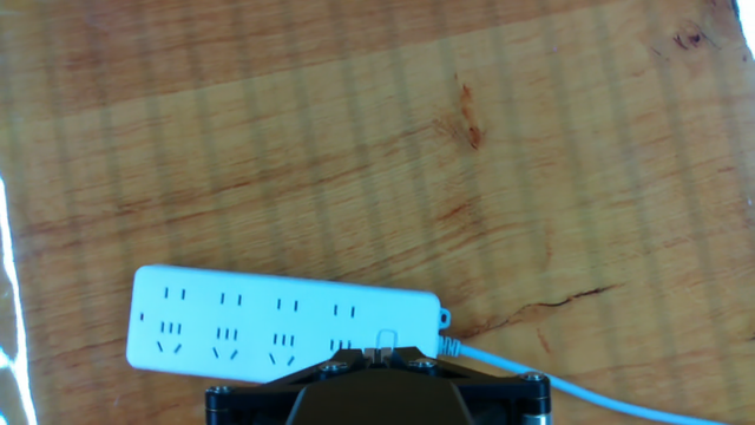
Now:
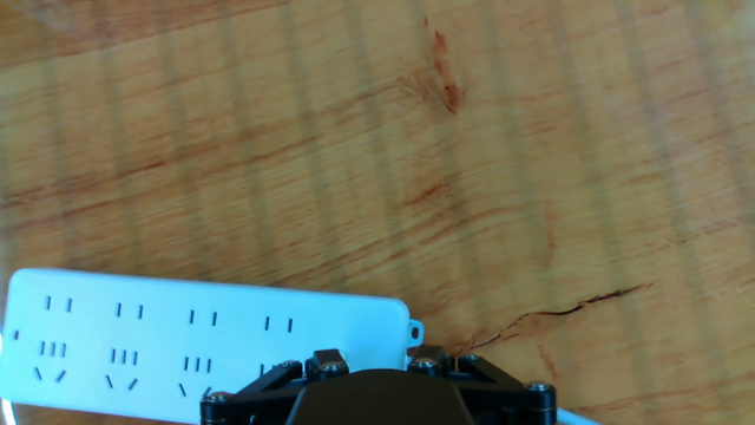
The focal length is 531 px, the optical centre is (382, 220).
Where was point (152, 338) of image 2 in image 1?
[248, 319]
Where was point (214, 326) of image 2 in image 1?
[295, 311]
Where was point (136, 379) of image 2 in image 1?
[236, 351]
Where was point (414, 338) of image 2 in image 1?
[443, 322]
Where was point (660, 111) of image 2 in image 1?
[634, 152]
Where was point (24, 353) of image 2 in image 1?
[148, 331]
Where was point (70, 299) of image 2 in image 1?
[183, 290]
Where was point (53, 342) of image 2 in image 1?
[171, 323]
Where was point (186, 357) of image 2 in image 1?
[275, 334]
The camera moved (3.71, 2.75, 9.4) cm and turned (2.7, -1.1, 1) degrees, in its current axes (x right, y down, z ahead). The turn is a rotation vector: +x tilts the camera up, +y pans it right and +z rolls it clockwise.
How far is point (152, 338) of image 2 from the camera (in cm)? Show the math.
Same point in image 1: (248, 319)
Lens distortion: small
With the camera's turn undone = (248, 319) rotated by (-2.7, 1.1, -1) degrees = (259, 347)
Shift in x = 259 - 152 = 107 px
Pixels from centre = 259 - 382 = -123 px
Depth = (focal length * move right - pixels from centre * move ahead) / shift = (531 * 3.71 - (-123) * 9.4) / 107 = (1970.01 - (-1156.2)) / 107 = 3126.21 / 107 = 29.2 cm
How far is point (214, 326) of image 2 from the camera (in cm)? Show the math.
Same point in image 1: (295, 311)
Lens distortion: small
With the camera's turn undone = (295, 311) rotated by (-2.7, 1.1, -1) degrees = (307, 338)
Shift in x = 307 - 214 = 93 px
Pixels from centre = 307 - 382 = -75 px
Depth = (focal length * move right - pixels from centre * move ahead) / shift = (531 * 3.71 - (-75) * 9.4) / 93 = (1970.01 - (-705)) / 93 = 2675.01 / 93 = 28.8 cm
